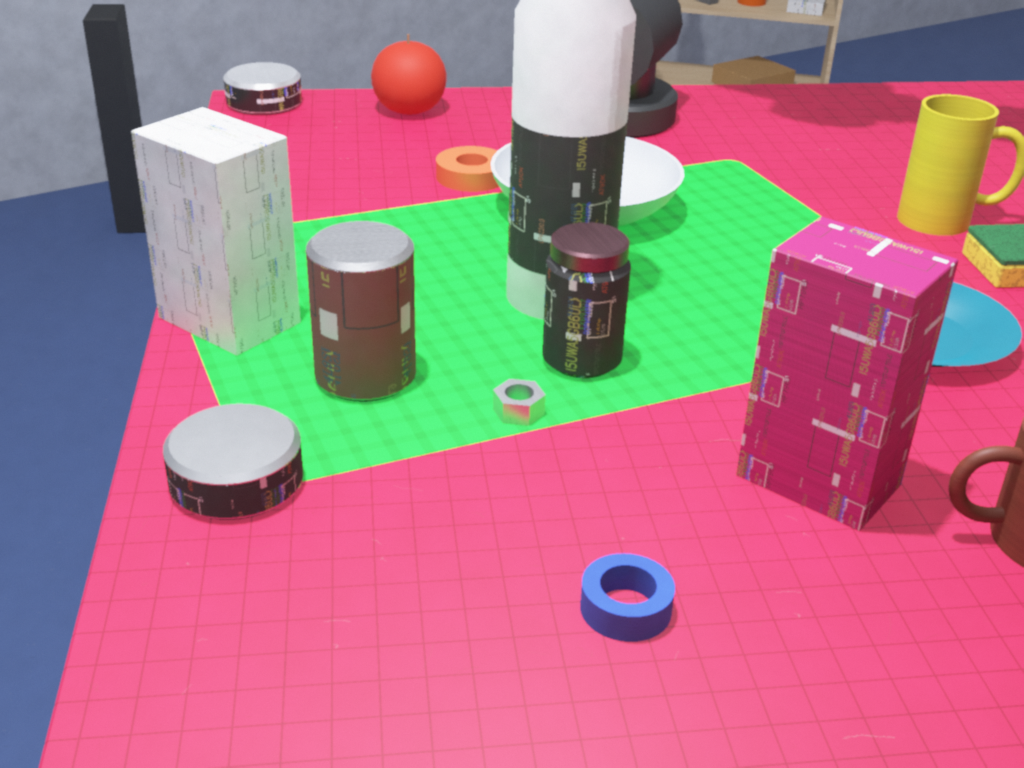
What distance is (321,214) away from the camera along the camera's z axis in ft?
3.663

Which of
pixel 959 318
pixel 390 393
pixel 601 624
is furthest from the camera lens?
pixel 959 318

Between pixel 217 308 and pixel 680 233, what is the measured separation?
1.439 ft

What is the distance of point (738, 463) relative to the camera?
788 millimetres

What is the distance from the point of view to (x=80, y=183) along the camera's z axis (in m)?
3.321

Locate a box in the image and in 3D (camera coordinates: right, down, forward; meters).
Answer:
(842, 367), at (0.195, -0.010, 0.707)

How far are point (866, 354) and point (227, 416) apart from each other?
39.7cm

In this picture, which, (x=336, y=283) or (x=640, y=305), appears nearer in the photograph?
(x=336, y=283)

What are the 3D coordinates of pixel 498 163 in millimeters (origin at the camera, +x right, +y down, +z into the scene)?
(-13, -209, 1136)

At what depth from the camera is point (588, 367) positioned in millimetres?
877

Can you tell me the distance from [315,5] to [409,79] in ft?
7.635

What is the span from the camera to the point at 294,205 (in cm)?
113.1

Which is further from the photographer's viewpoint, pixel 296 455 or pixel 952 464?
pixel 952 464

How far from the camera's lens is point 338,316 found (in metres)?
0.814

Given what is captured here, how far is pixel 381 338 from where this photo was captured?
32.49 inches

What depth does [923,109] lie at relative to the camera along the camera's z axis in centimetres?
108.5

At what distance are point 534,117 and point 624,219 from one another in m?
0.211

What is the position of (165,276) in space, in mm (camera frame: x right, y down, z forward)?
(-264, -82, 915)
